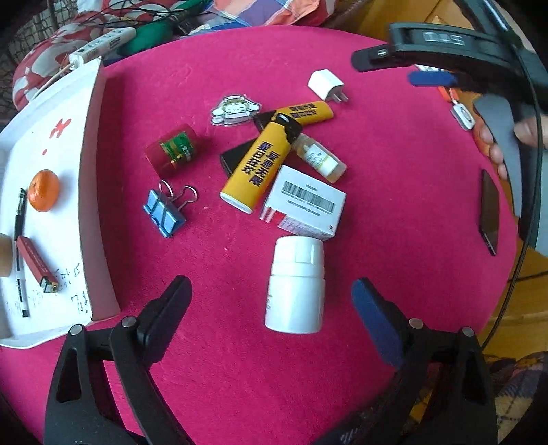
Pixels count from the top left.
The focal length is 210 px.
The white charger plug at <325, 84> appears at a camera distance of 17.9 cm.
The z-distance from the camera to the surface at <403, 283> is 16.3 cm.
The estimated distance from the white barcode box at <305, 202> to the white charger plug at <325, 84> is 14.4 cm.
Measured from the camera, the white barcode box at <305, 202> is 13.1 cm away.
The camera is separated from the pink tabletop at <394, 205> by 18.2 cm.
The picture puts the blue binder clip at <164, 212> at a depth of 13.4 cm.
